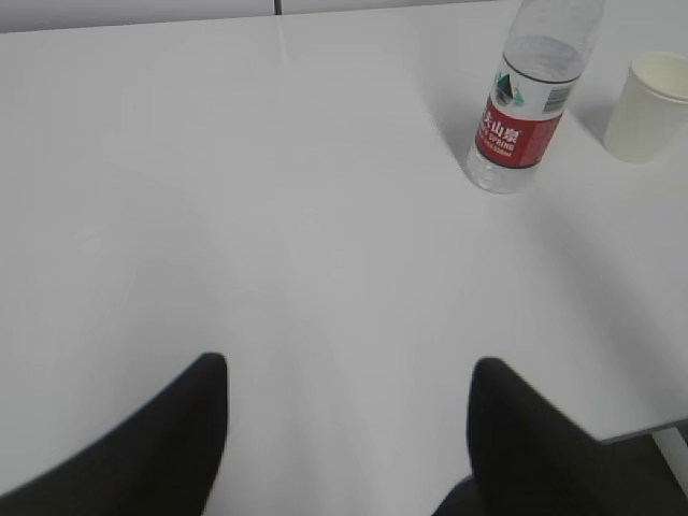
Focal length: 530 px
The actual distance between the spot at pixel (604, 57) and the bottle at pixel (524, 112) is close to 12.1 in.
From the look of it, the spot at pixel (579, 90) is 23.0 in from the camera.
From the lens, the bottle at pixel (524, 112) is about 16.0 in away.
From where the picture was taken, the spot at pixel (452, 52) is about 24.6 in away.
The nearer to the camera, of the spot at pixel (223, 393) and the spot at pixel (673, 416), is the spot at pixel (223, 393).
